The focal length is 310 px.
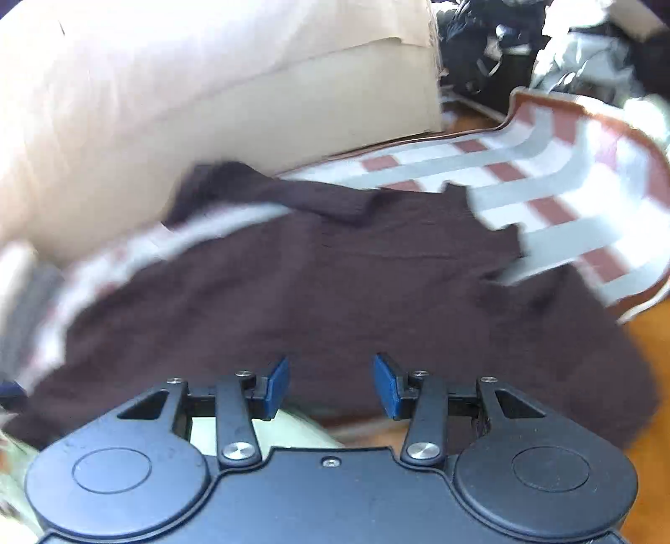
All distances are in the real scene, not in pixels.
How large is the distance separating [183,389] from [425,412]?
0.224 feet

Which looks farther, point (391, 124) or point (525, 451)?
point (391, 124)

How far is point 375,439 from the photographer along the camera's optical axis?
0.719 feet

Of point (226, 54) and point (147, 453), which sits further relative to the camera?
point (226, 54)

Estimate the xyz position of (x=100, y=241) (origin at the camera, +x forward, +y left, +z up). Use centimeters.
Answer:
(62.8, 58.7, 11.3)

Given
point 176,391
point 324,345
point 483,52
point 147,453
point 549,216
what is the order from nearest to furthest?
point 147,453 → point 176,391 → point 324,345 → point 549,216 → point 483,52

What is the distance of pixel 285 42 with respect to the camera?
0.460 metres

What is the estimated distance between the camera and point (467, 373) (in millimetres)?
229

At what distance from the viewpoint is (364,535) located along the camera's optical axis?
36 mm

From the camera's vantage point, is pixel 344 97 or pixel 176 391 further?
pixel 344 97

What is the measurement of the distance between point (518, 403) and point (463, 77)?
83.2 centimetres

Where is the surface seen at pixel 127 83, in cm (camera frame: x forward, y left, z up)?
(41.7, 40.2, 40.1)

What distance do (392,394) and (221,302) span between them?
316mm

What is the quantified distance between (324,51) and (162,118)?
0.352 meters

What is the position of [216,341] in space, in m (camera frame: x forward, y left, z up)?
(0.330, 0.128, -0.063)

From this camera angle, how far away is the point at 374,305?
314 millimetres

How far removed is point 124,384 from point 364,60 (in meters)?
0.700

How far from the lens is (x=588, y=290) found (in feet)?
0.836

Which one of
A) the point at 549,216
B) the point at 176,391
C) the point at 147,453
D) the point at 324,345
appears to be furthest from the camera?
the point at 549,216

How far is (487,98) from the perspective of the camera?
0.605 meters

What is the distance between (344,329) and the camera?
0.983 ft

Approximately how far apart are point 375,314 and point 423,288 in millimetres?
58

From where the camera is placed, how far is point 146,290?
1.428ft
